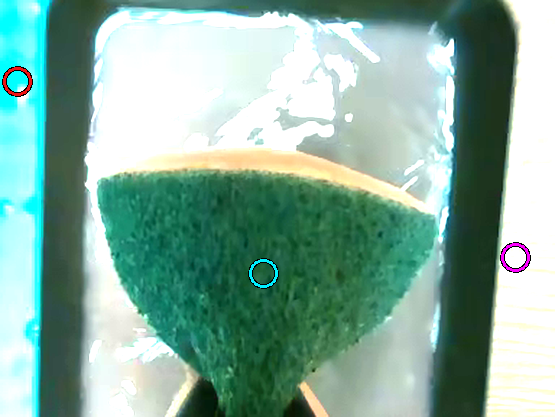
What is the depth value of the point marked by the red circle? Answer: 21.6 cm
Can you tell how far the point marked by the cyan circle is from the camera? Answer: 7.3 cm
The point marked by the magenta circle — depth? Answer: 23.8 cm
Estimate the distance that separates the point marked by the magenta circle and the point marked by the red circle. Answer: 25.6 cm
